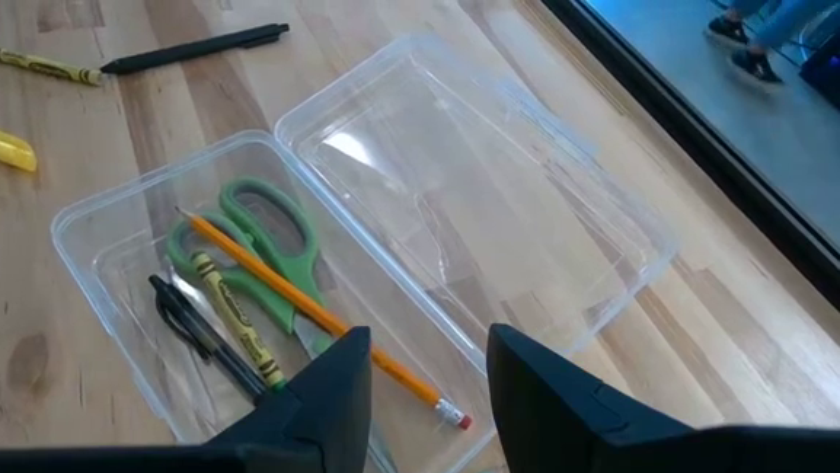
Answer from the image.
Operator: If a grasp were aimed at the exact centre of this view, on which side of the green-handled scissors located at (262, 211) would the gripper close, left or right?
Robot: Right.
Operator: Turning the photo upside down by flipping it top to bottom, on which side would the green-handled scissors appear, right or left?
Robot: Left.
